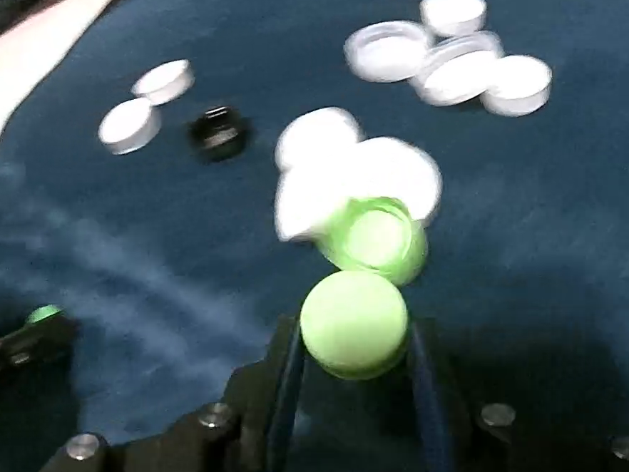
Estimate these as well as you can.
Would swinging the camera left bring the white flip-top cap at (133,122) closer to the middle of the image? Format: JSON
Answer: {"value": "yes"}
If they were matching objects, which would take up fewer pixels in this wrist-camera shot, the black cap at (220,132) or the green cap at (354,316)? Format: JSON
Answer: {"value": "the black cap"}
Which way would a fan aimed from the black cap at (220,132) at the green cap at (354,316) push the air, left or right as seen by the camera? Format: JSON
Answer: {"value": "right"}
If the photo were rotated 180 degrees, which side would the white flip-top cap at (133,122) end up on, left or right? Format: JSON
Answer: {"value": "right"}
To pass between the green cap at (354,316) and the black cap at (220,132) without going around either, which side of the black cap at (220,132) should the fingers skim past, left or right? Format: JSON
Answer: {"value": "right"}
